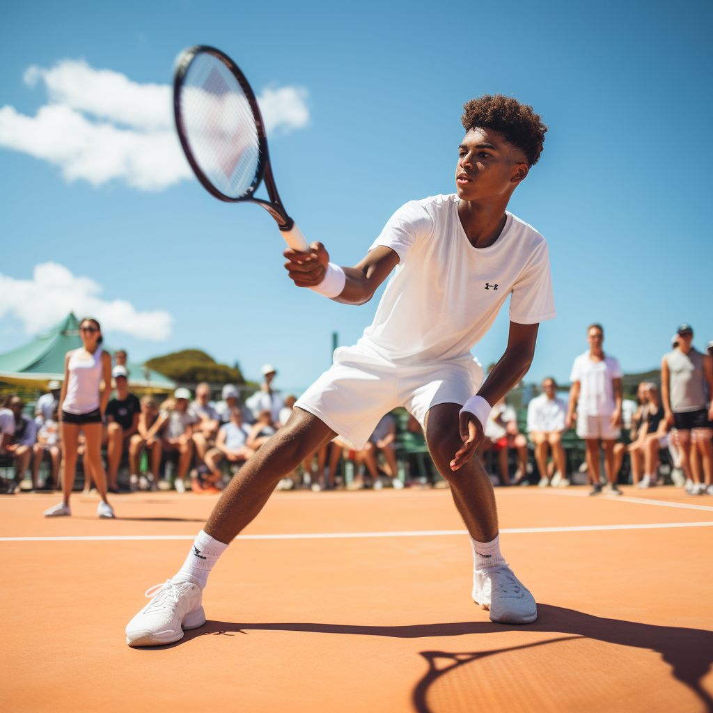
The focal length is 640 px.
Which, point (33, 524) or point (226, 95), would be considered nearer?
point (226, 95)

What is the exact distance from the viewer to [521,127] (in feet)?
8.63

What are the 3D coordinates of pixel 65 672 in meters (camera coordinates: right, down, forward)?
(-0.89, 0.97, 1.95)

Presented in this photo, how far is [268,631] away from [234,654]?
258mm

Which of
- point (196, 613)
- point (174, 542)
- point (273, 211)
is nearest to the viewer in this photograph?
point (273, 211)

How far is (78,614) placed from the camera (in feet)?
8.46

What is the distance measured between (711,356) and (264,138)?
23.7 ft

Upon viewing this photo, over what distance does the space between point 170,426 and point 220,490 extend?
127cm

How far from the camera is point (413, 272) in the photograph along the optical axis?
2.73 meters

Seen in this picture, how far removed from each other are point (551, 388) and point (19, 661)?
941 cm

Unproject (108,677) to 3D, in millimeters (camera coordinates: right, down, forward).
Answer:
(-749, 969, 1917)

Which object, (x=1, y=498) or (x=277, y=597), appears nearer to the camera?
(x=277, y=597)

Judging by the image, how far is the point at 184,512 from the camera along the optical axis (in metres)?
6.43

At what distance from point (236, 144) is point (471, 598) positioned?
2.17 metres

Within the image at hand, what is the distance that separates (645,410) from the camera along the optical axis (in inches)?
400

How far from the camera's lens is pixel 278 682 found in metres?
1.89

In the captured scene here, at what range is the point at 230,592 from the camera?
2.94 m

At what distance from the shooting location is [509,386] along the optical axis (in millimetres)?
2572

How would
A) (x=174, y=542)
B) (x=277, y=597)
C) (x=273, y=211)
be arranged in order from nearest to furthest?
(x=273, y=211) → (x=277, y=597) → (x=174, y=542)

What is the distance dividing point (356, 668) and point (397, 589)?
1039 millimetres

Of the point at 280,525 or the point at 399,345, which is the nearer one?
the point at 399,345

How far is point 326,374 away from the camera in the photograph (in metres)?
2.66

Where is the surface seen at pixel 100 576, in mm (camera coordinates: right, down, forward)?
(-1300, 1120, 3229)
